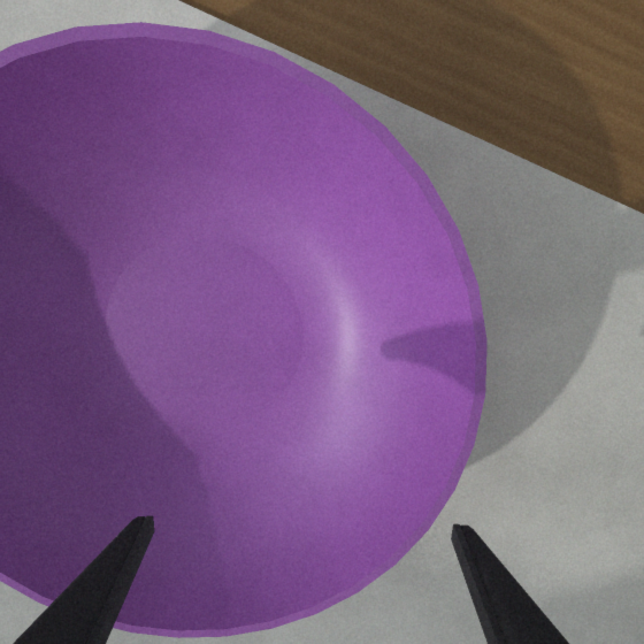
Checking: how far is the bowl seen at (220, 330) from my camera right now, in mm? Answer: Maybe 182 mm.
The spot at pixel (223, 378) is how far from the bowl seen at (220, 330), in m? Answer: Estimated: 0.019 m.
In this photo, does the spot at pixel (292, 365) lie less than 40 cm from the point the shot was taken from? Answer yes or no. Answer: Yes.
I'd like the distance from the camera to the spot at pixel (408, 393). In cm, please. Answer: Maybe 16.4 cm.
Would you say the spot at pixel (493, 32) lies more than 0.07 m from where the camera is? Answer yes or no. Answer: Yes.
